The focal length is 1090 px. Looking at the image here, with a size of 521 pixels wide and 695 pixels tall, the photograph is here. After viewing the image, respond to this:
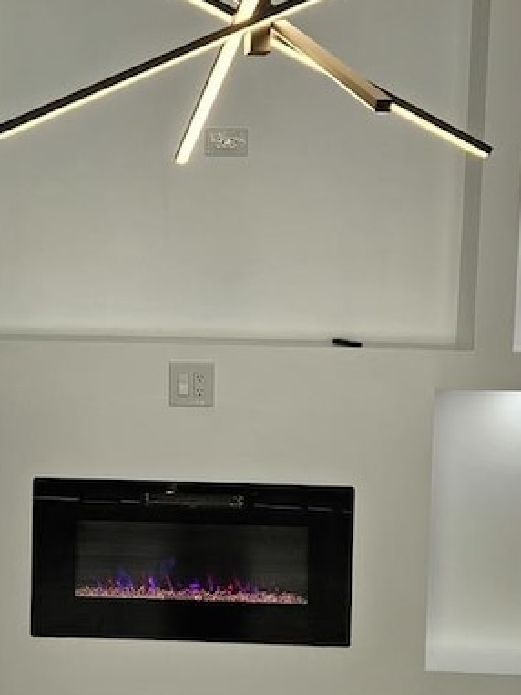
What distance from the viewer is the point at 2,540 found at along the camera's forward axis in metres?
3.36

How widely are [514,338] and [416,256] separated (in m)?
0.40

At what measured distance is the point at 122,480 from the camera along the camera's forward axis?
338cm

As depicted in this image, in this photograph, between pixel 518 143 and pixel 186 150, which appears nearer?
pixel 186 150

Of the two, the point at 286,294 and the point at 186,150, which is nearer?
the point at 186,150

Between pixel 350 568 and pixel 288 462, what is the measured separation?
1.24 ft

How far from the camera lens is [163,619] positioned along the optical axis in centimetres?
341

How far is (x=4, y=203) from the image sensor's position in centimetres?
350

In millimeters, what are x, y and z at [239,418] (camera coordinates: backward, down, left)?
(-3367, 218, 67)

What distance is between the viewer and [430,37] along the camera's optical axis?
3504mm

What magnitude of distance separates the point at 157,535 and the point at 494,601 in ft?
3.81

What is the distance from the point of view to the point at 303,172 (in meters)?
3.53

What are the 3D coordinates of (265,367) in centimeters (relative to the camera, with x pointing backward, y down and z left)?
(-335, 6, -1)

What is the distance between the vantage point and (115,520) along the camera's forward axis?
343 centimetres

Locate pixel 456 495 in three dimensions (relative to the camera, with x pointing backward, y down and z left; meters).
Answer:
(-3.69, 0.49, -0.64)

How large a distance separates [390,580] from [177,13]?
1928 millimetres

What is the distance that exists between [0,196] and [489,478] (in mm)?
1859

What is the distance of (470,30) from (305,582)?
5.94ft

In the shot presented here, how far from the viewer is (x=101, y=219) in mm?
3525

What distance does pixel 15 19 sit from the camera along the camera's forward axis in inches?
136

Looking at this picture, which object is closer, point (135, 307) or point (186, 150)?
point (186, 150)
